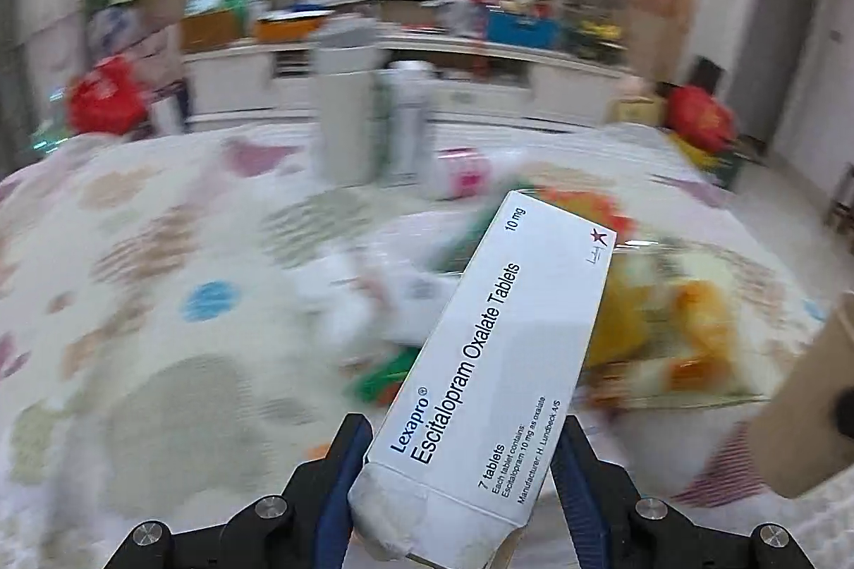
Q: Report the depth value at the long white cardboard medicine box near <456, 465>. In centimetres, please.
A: about 9.8 cm
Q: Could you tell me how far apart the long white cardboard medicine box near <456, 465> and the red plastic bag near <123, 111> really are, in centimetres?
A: about 218.2 cm
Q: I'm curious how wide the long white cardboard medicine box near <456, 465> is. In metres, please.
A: about 0.041 m
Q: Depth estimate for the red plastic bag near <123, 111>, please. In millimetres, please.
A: about 1333 mm
